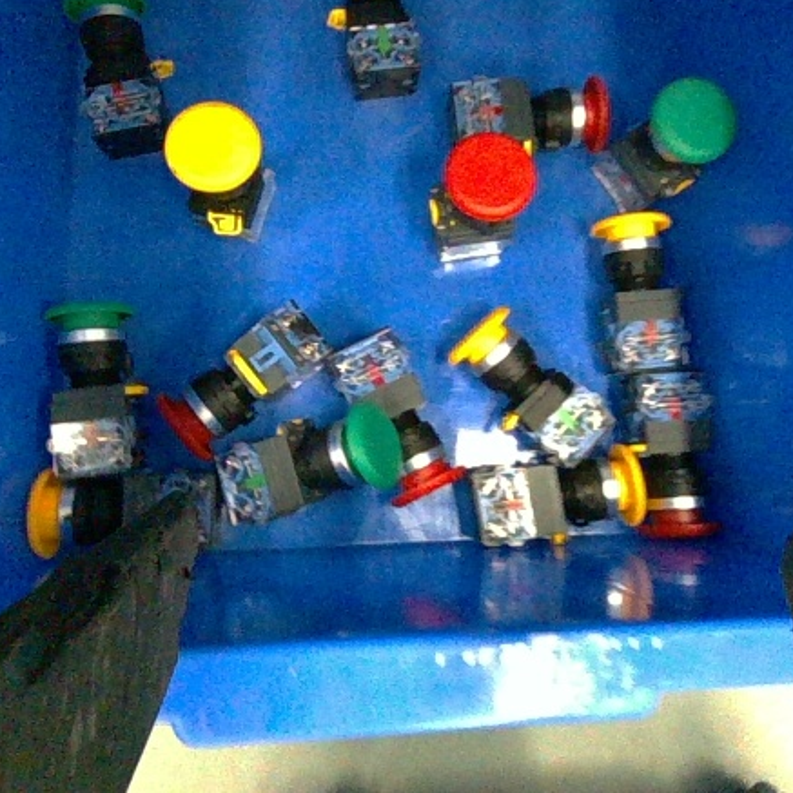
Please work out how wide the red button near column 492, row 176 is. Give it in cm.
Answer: 3.8 cm
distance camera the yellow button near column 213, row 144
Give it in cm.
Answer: 29.2 cm
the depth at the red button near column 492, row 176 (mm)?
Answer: 297 mm
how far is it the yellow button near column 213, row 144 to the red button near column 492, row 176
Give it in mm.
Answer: 114 mm
